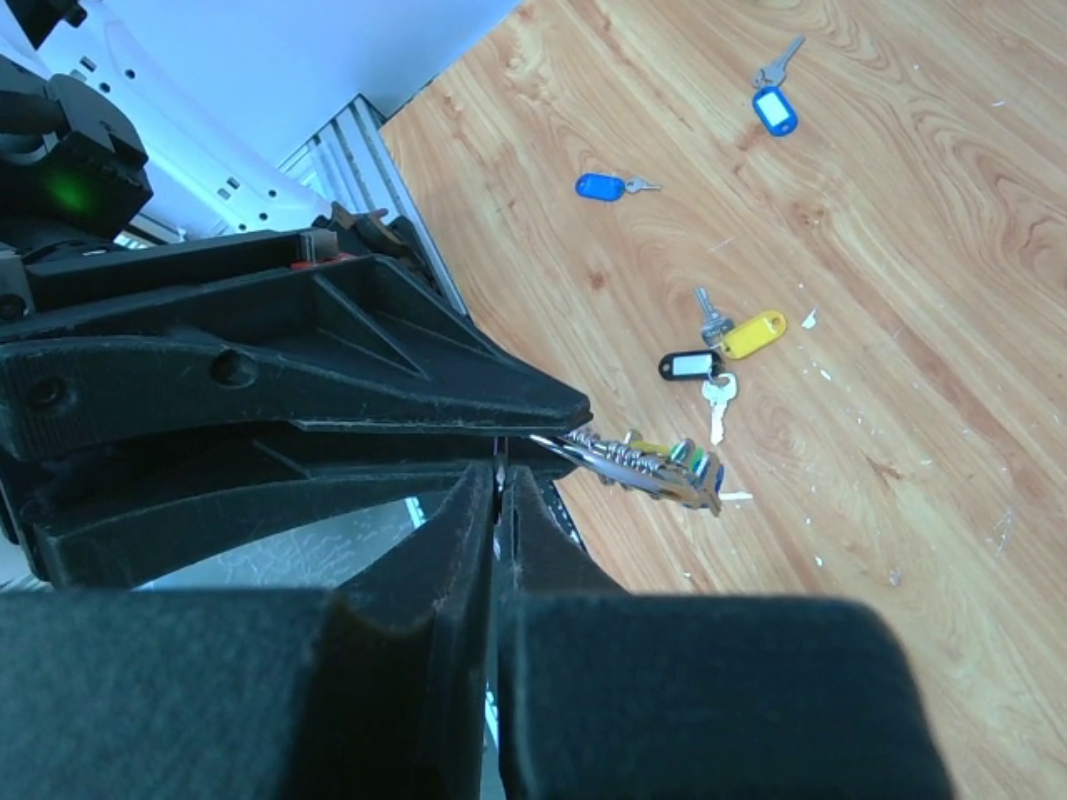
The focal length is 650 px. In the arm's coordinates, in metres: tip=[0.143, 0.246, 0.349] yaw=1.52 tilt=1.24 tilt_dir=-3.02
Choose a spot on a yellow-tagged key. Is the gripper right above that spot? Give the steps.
Yellow-tagged key: at (764, 329)
Spot straight below the gripper: (739, 571)
Offset right in the picture ≈ 0.035 m
Offset up in the picture ≈ 0.169 m
Picture right, in the arm's axes = (cos(yaw), sin(yaw)) = (cos(1.52), sin(1.52)) = (0.051, 0.999)
Picture up, in the arm's axes = (-sin(yaw), cos(yaw)) = (-0.999, 0.051)
Move = offset right × picture right + offset up × picture up = 0.035 × (0.051, 0.999) + 0.169 × (-0.999, 0.051) = (-0.167, 0.044) m
Goal = tip + move = (0.143, 0.246) + (-0.167, 0.044) = (-0.024, 0.290) m
Length of the move = √((-0.167)² + 0.044²) = 0.173 m
Lined up (within 0.02 m)? 0.173 ≥ 0.02, so no
